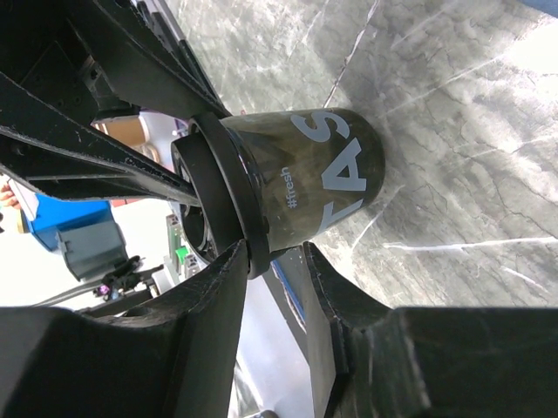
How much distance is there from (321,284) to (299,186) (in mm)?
70

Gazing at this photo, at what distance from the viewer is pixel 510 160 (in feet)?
0.46

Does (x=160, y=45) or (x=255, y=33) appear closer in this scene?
(x=160, y=45)

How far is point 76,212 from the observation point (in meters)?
2.28

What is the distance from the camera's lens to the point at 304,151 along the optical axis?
0.16 m

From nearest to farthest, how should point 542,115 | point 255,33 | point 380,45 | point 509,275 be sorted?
point 542,115, point 509,275, point 380,45, point 255,33

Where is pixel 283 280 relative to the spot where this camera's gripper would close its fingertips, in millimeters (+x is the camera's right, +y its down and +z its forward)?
(3, 63, 232)

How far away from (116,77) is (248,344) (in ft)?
1.86

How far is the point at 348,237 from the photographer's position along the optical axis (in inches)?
10.14

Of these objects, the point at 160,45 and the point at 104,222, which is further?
the point at 104,222

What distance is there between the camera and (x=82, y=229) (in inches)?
89.72

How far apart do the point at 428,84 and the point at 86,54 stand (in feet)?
0.57

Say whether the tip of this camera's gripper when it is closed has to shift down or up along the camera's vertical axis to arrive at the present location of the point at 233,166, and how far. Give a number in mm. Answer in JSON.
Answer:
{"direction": "up", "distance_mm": 35}

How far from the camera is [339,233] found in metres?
0.27

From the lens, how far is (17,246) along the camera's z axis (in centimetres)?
229.2

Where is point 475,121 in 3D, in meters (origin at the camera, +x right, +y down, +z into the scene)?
(0.082, -0.037, 0.148)

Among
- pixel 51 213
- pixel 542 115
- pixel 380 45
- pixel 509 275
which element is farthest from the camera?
pixel 51 213

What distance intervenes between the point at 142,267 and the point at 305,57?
2360mm

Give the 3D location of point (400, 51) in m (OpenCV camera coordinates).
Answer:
(0.057, -0.077, 0.169)

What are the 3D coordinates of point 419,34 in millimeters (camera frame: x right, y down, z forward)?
(62, -80, 157)

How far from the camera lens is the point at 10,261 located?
7.516 feet

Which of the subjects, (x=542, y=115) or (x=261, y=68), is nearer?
(x=542, y=115)

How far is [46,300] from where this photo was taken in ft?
7.76

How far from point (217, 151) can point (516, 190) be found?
0.414ft

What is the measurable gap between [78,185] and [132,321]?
0.459 ft

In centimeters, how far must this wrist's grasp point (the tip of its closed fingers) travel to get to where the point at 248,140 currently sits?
5.0

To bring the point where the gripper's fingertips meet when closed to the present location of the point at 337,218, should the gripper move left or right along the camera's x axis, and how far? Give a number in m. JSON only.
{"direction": "right", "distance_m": 0.033}
